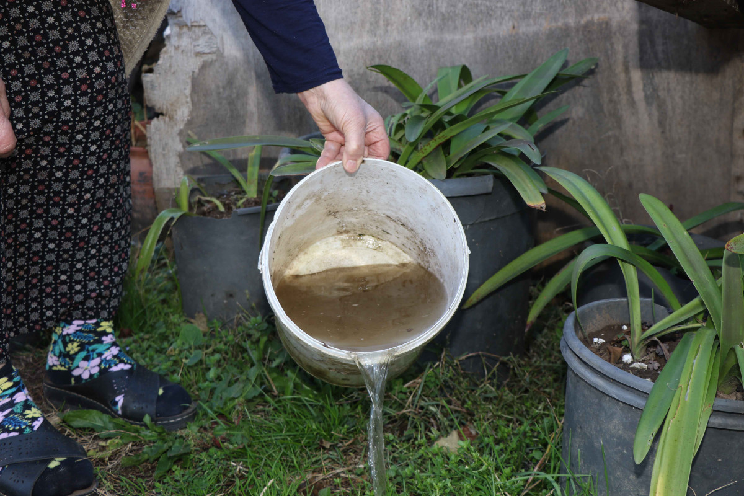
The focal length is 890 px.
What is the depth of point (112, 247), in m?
1.25
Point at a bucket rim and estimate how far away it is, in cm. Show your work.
Pixel: (349, 353)
Opposite edges: (264, 289), (469, 250)
Size in pixels = √((469 − 264)² + (289 − 250)²) = 209 px
Physical size ≈ 23.5 cm
Distance = focal length × physical size / size in pixels = 890 × 23.5 / 209 = 100.1 cm
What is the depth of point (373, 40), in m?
1.54
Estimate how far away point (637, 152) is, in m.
1.49
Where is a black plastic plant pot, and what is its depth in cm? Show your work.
Pixel: (488, 256)
Opposite edges: (480, 372), (490, 175)
Size in pixels = √((490 − 480)² + (372 − 175)²) = 197 px
Physical size ≈ 28.7 cm
Distance = focal length × physical size / size in pixels = 890 × 28.7 / 197 = 129.7 cm
